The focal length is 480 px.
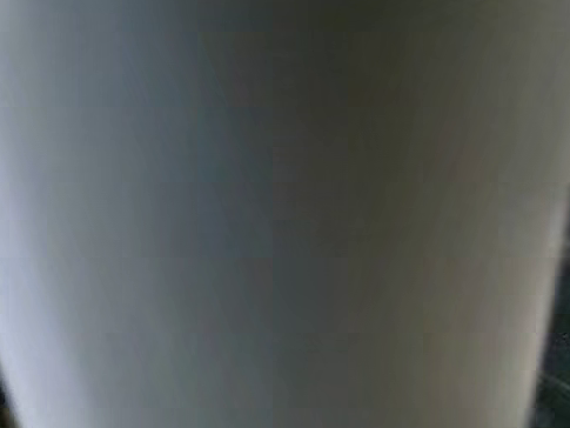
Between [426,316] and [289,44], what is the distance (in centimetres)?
3.4

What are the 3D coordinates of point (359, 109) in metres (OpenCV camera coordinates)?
(0.006, -0.009, 0.041)

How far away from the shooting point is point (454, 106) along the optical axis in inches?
1.61

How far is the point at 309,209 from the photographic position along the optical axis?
47mm

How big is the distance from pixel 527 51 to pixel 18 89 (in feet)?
0.134

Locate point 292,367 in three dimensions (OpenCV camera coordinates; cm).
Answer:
(0.1, 1.7, 5.4)

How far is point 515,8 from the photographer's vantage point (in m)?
0.038

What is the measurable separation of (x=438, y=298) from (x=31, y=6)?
0.157 ft

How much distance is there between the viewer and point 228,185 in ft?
0.138

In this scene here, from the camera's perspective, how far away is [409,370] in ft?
0.184

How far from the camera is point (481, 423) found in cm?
6.2

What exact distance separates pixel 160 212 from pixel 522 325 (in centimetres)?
4.6

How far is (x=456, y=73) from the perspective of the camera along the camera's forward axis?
1.53 inches

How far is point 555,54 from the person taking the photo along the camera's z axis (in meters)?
0.040
